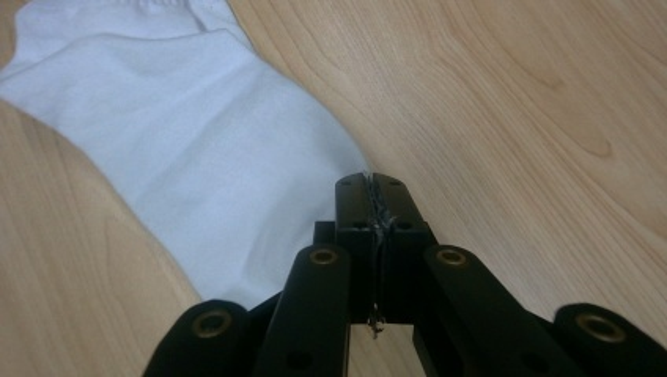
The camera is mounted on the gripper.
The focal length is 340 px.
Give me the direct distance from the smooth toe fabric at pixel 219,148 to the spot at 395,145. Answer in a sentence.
The smooth toe fabric at pixel 219,148 and the spot at 395,145 sit about 84 mm from each other.

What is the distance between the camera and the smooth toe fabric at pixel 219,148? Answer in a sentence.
From where the picture was taken, the smooth toe fabric at pixel 219,148 is about 158 mm away.

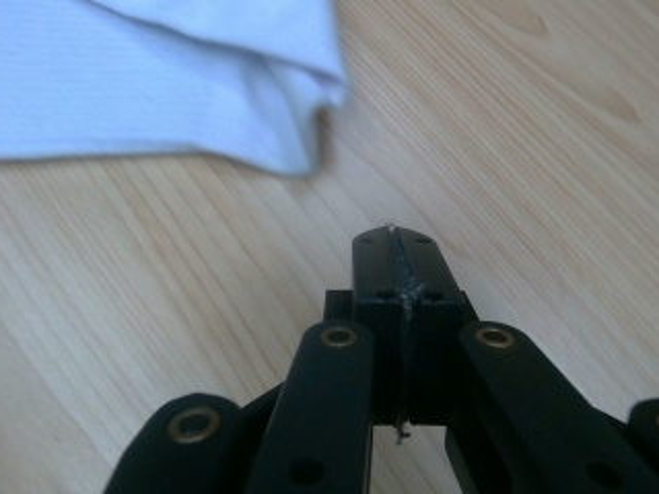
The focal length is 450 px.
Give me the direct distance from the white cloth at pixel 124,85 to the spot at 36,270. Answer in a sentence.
The white cloth at pixel 124,85 and the spot at 36,270 sit about 66 mm from each other.

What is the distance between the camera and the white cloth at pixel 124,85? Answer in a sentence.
From where the picture was taken, the white cloth at pixel 124,85 is about 152 mm away.

